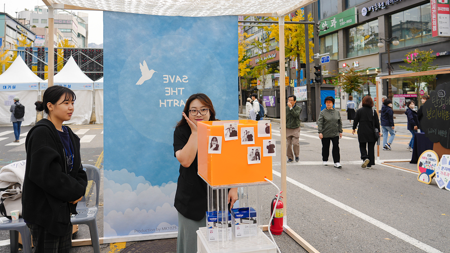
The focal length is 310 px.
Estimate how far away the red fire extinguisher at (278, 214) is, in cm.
276.0
